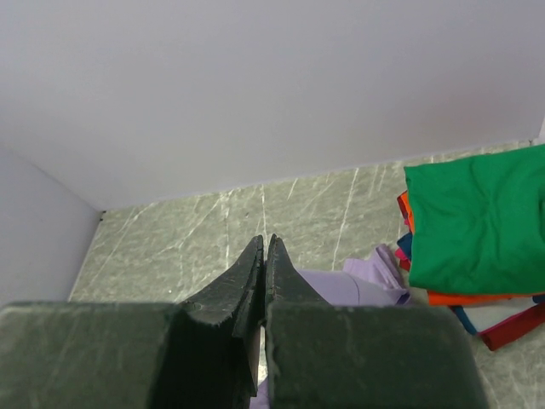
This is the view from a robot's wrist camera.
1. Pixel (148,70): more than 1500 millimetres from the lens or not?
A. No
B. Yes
A. No
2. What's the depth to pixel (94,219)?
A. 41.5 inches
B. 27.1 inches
A. 41.5 inches
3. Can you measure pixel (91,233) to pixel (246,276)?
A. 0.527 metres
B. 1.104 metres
B. 1.104 metres
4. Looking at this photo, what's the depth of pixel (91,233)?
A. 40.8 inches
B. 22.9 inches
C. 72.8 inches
A. 40.8 inches
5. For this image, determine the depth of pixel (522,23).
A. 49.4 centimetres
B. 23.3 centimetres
A. 49.4 centimetres
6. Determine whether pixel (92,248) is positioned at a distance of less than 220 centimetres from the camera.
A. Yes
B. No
A. Yes
